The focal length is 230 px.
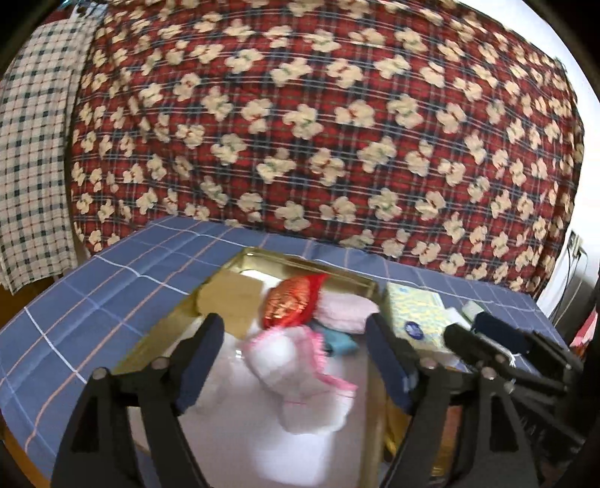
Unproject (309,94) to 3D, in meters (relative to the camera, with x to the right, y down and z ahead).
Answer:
(0.032, -0.314, 0.362)

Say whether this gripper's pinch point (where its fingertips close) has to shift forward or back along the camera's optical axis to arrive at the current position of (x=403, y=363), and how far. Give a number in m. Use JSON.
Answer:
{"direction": "back", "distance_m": 0.059}

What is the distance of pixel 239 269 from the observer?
12.85 inches

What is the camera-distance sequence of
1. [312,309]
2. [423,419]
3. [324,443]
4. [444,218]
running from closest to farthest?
[423,419] → [324,443] → [312,309] → [444,218]

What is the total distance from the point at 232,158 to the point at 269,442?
0.480 metres

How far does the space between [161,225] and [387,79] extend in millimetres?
593

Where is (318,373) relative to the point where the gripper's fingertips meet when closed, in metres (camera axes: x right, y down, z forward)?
(0.018, 0.049, 0.019)

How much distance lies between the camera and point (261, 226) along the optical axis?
0.524 meters

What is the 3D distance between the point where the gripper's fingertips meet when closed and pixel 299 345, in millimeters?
56

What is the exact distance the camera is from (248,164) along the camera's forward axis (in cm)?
44.4

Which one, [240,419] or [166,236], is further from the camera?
[166,236]

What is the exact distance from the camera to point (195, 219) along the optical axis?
557 millimetres

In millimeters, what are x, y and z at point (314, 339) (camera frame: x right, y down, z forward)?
(17, 66, 175)

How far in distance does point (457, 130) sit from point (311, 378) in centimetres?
52.9

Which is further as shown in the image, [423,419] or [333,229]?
[333,229]

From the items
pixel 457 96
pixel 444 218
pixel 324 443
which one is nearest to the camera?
pixel 324 443

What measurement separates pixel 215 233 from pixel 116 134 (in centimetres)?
48.5

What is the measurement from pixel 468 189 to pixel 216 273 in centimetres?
54.7

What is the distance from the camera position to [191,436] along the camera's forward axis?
0.402ft

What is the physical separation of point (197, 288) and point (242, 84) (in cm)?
40.8

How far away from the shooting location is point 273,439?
5.41 inches

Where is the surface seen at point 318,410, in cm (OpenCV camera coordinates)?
(1.8, 10.7, 13.4)

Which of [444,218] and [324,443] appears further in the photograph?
[444,218]

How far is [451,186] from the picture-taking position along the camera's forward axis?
0.406 metres

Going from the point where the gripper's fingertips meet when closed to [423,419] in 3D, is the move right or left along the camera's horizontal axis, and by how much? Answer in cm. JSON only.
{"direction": "right", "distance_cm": 3.8}

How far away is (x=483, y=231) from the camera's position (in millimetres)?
443

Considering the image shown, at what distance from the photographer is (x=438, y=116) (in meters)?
0.335
